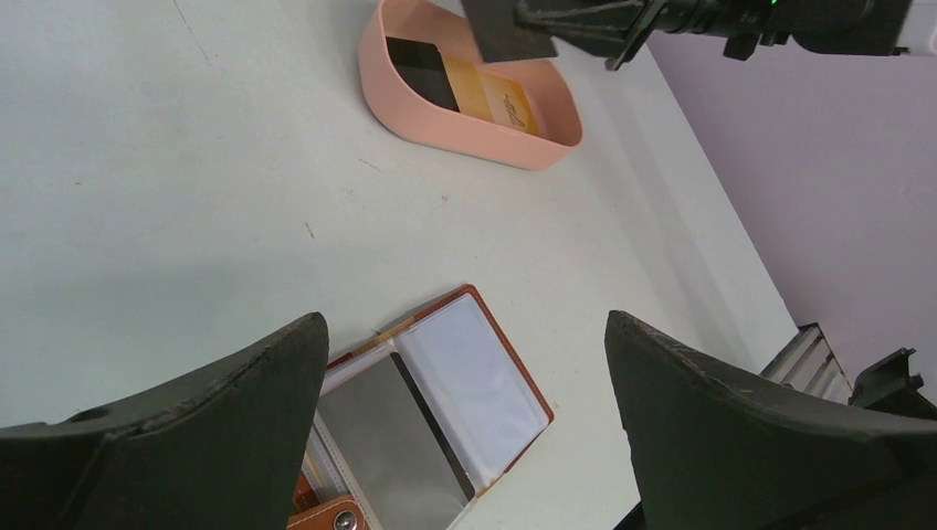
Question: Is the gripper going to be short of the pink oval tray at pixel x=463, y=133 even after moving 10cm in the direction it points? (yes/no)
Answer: yes

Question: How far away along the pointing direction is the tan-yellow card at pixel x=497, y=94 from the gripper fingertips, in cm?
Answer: 28.5cm

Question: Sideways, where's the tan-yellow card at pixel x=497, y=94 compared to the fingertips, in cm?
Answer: right 2.5cm

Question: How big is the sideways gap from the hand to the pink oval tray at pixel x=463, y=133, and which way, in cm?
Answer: left 0.3cm

